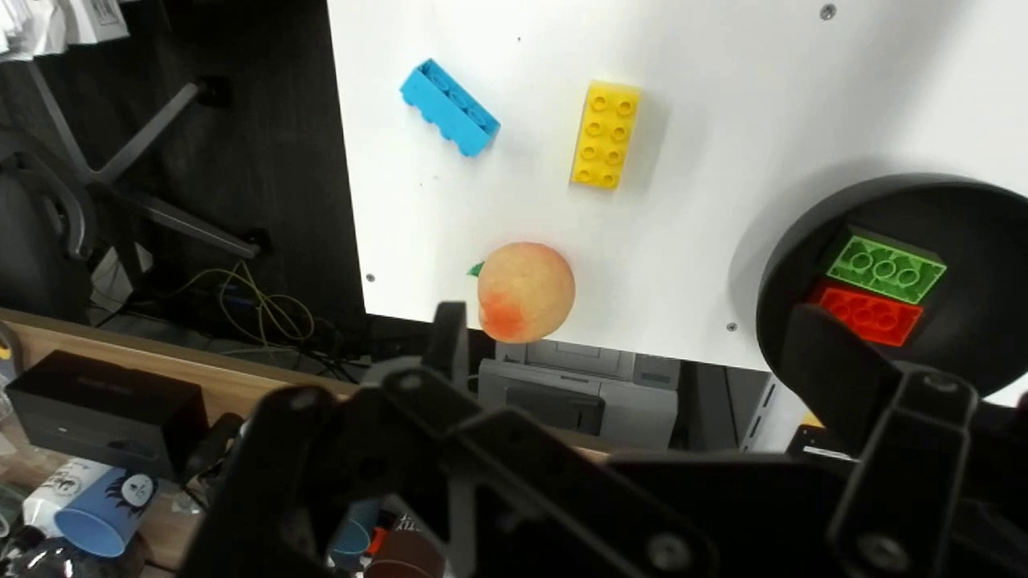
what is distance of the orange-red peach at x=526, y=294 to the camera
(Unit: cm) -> 40.3 cm
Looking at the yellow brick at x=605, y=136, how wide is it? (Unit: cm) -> 3.2 cm
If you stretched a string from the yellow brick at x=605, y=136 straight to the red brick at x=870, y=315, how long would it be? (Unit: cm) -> 22.6 cm
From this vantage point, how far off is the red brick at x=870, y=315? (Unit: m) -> 0.412 m
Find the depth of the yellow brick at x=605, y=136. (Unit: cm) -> 38.0 cm
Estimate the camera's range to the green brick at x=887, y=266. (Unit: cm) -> 39.5 cm
